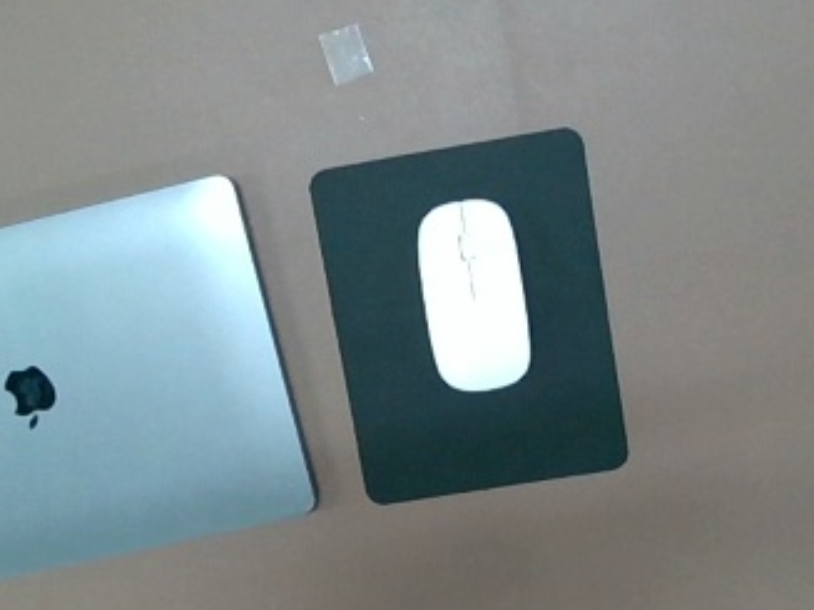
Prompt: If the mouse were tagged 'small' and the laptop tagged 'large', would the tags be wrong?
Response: No

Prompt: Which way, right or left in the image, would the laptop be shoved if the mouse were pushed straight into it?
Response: Left

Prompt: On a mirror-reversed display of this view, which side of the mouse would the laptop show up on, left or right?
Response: Right

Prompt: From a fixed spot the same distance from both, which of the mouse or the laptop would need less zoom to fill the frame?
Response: The laptop

